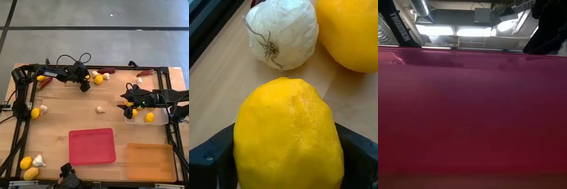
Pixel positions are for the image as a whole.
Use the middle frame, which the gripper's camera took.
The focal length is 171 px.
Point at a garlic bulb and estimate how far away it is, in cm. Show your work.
Pixel: (282, 31)
Endpoints: (248, 35), (317, 35)
Span in the image = 317 - 248 = 69 px
True span ~ 4.1 cm
Depth = focal length * true span / span in the image = 171 * 4.1 / 69 = 10.2 cm
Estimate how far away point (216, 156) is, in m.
0.060
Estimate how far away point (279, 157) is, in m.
0.065
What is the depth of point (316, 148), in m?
0.066
